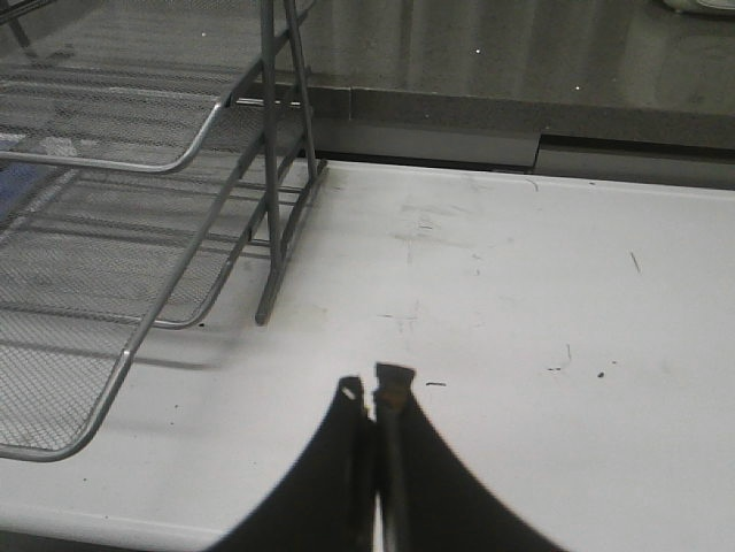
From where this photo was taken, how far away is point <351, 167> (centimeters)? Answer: 70.3 cm
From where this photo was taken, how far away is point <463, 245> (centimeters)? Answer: 57.9 cm
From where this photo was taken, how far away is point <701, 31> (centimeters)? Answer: 85.6 cm
